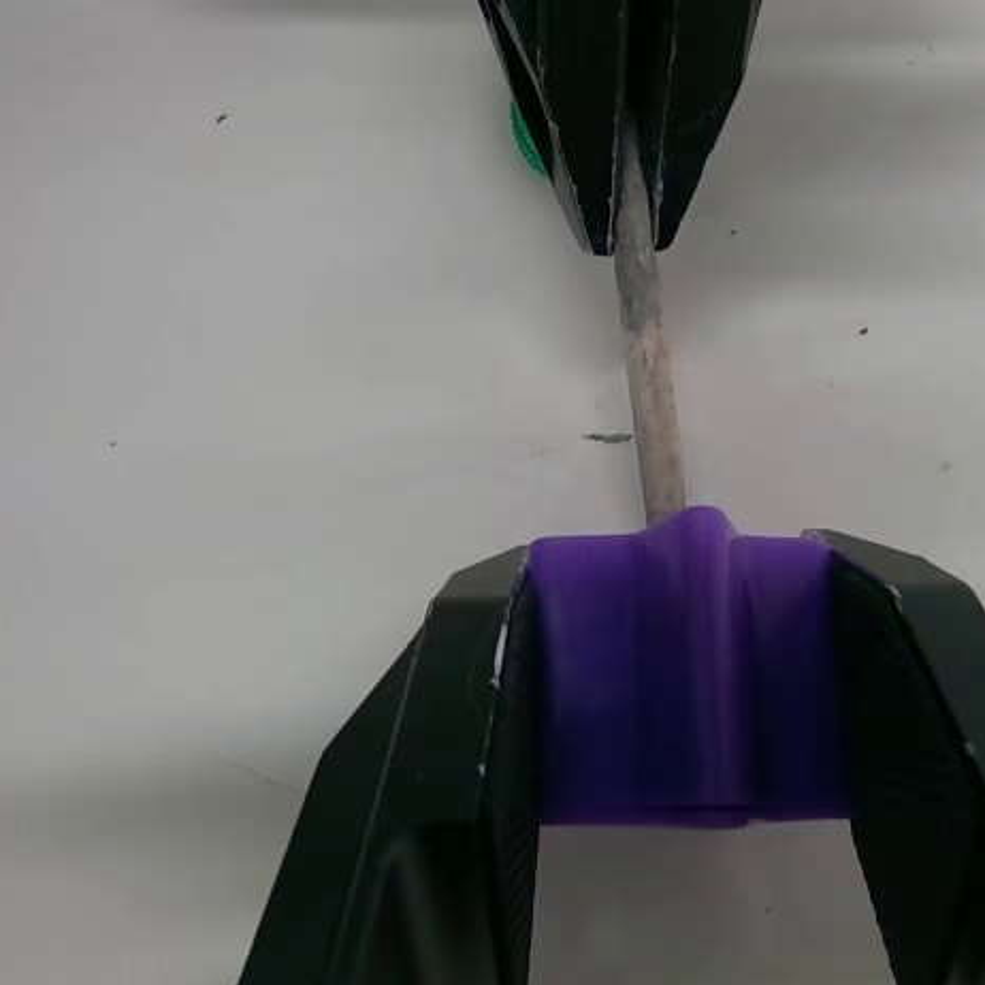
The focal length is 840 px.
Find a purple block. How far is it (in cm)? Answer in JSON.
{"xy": [687, 691], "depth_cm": 7.9}
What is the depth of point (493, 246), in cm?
11.7
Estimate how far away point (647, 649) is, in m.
0.08
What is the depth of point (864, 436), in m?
0.11
